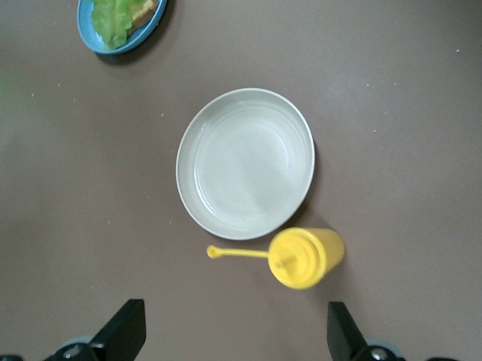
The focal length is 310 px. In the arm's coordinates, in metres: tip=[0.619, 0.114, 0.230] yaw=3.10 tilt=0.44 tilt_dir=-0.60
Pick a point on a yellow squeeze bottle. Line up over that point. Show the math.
Yellow squeeze bottle: pixel (301, 255)
Where the gripper would land: (283, 283)
Offset right in the picture: about 0.015 m
Offset up in the picture: about 0.022 m
Picture right, in the arm's axes = (cos(yaw), sin(yaw)) = (cos(3.10), sin(3.10)) = (-0.999, 0.042)
Picture up, in the arm's axes = (-sin(yaw), cos(yaw)) = (-0.042, -0.999)
Move = offset right * picture right + offset up * picture up = 0.015 * (-0.999, 0.042) + 0.022 * (-0.042, -0.999) = (-0.016, -0.021) m
Target = tip + move = (0.619, 0.114) + (-0.016, -0.021) = (0.603, 0.093) m
Length of the move = sqrt((-0.016)^2 + (-0.021)^2) = 0.026 m
Lined up to begin with (within 0.02 m)? 0.026 >= 0.02, so no
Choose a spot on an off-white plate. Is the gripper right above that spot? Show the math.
Off-white plate: pixel (246, 163)
Where the gripper would land: (283, 283)
Offset right in the picture: about -0.093 m
Offset up in the picture: about 0.130 m
Picture right, in the arm's axes = (cos(yaw), sin(yaw)) = (cos(3.10), sin(3.10)) = (-0.999, 0.042)
Picture up, in the arm's axes = (-sin(yaw), cos(yaw)) = (-0.042, -0.999)
Move = offset right * picture right + offset up * picture up = -0.093 * (-0.999, 0.042) + 0.130 * (-0.042, -0.999) = (0.087, -0.134) m
Target = tip + move = (0.619, 0.114) + (0.087, -0.134) = (0.706, -0.020) m
Length of the move = sqrt(0.087^2 + (-0.134)^2) = 0.160 m
Lined up (within 0.02 m)? 0.160 >= 0.02, so no
